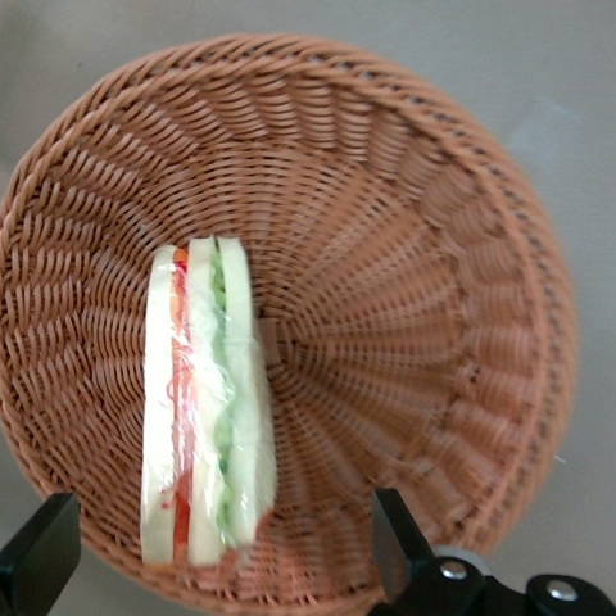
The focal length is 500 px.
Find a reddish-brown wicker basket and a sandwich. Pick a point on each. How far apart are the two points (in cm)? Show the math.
Reddish-brown wicker basket: pixel (410, 270), depth: about 26.2 cm
Sandwich: pixel (204, 403), depth: about 20.5 cm
Gap across the image: about 11.8 cm
Depth gap = 26.2 - 20.5 = 5.7 cm
Straight-line distance = sqrt(gap across the image^2 + depth gap^2) = sqrt(11.8^2 + 5.7^2) = 13.1 cm
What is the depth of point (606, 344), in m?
0.266
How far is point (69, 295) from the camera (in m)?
0.292
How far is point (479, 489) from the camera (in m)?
0.241
